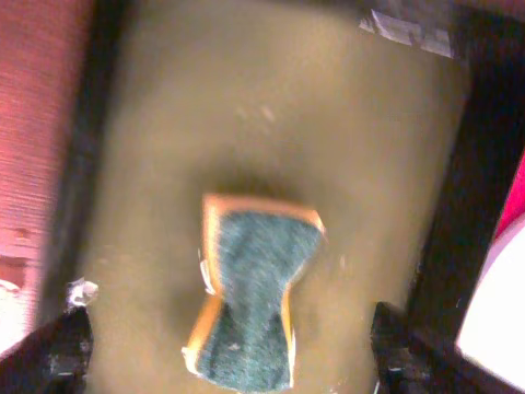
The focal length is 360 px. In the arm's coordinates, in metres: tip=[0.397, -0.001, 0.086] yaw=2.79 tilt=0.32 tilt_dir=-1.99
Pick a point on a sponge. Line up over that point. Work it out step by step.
Sponge: at (263, 233)
Spot straight below the gripper: (229, 250)
Offset right in the image ≈ 0.016 m
Offset up in the image ≈ 0.009 m
Image right, in the arm's axes = (cos(yaw), sin(yaw)) = (cos(2.79), sin(2.79)) = (-0.939, 0.344)
Image up, in the arm's axes = (-sin(yaw), cos(yaw)) = (-0.344, -0.939)
Move = offset right × image right + offset up × image up = 0.016 × (-0.939, 0.344) + 0.009 × (-0.344, -0.939) = (-0.018, -0.003) m
Goal = tip + move = (0.397, -0.001) + (-0.018, -0.003) = (0.379, -0.004) m
Length of the move = √((-0.018)² + (-0.003)²) = 0.018 m
Already lined up (within 0.02 m)? 0.018 < 0.02, so yes
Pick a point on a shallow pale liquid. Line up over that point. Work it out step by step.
Shallow pale liquid: at (275, 104)
Spot straight below the gripper: (229, 250)
Offset right in the image ≈ 0.024 m
Offset up in the image ≈ 0.069 m
Image right, in the arm's axes = (cos(yaw), sin(yaw)) = (cos(2.79), sin(2.79)) = (-0.939, 0.344)
Image up, in the arm's axes = (-sin(yaw), cos(yaw)) = (-0.344, -0.939)
Move = offset right × image right + offset up × image up = 0.024 × (-0.939, 0.344) + 0.069 × (-0.344, -0.939) = (-0.046, -0.057) m
Goal = tip + move = (0.397, -0.001) + (-0.046, -0.057) = (0.351, -0.058) m
Length of the move = √((-0.046)² + (-0.057)²) = 0.073 m
Already lined up (within 0.02 m)? 0.073 ≥ 0.02, so no
